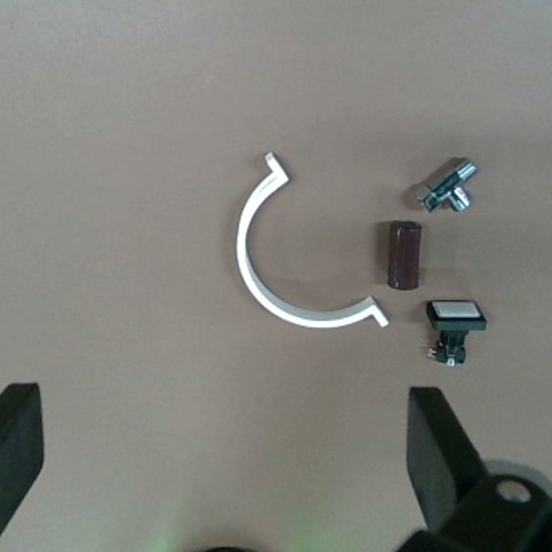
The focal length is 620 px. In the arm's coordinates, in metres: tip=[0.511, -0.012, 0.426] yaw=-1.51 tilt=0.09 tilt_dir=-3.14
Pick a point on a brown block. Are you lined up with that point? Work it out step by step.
Brown block: at (403, 254)
Going straight down, the gripper lands at: (254, 170)
Error right in the image ~ 0.137 m
Error up in the image ~ -0.078 m
Image right, in the arm's axes = (cos(yaw), sin(yaw)) = (cos(-1.51), sin(-1.51)) = (0.061, -0.998)
Image up, in the arm's axes = (-sin(yaw), cos(yaw)) = (0.998, 0.061)
Move = error right * image right + error up * image up = 0.137 * (0.061, -0.998) + (-0.078) * (0.998, 0.061) = (-0.069, -0.141) m
Goal = tip + move = (0.511, -0.012) + (-0.069, -0.141) = (0.442, -0.153) m
Distance to move = sqrt((-0.069)**2 + (-0.141)**2) = 0.157 m
Lined up (within 0.02 m)? 0.157 >= 0.02, so no
